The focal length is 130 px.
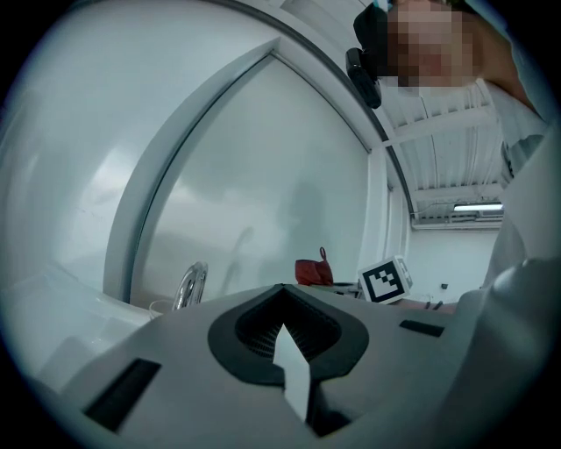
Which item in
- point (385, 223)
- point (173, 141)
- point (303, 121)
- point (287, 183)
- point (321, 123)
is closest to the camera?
point (173, 141)

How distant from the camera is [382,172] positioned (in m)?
1.28

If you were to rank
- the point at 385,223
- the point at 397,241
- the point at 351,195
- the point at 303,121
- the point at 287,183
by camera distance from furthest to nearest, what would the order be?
the point at 397,241 → the point at 385,223 → the point at 351,195 → the point at 303,121 → the point at 287,183

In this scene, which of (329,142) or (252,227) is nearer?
(252,227)

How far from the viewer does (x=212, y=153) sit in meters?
0.48

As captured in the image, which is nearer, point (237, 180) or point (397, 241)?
point (237, 180)

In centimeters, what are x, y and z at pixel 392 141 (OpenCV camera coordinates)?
(145.1, -105.9, 124.4)

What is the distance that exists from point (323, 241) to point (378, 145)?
1578mm

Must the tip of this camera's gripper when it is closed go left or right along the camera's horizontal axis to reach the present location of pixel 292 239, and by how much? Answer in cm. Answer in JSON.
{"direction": "right", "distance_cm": 5.5}

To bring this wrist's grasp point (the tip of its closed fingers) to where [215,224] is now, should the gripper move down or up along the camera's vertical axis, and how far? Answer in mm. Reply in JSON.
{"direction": "up", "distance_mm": 49}

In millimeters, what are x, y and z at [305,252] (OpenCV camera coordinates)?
(143, 166, 734)

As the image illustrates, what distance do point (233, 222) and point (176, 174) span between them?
29.4 cm

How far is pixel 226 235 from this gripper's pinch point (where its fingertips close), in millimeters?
457

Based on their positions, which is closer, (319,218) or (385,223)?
(319,218)

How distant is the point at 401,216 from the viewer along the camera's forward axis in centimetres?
176.4

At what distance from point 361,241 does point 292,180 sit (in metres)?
0.97

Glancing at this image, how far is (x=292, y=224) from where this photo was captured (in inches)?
27.14

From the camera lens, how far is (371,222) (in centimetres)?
121.6

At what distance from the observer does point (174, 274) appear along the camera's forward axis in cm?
39.1

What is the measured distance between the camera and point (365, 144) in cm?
134.4

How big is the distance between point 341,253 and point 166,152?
1169 mm

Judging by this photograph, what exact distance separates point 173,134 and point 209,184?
233 millimetres

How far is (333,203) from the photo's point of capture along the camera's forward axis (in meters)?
0.91

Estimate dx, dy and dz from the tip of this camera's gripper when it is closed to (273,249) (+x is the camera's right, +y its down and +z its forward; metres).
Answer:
(-0.039, 0.074, 0.514)

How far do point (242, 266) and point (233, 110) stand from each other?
756 millimetres

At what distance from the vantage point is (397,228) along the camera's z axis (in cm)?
175.8

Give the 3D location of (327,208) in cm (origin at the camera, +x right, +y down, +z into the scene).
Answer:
(31.8, -10.0, 86.0)
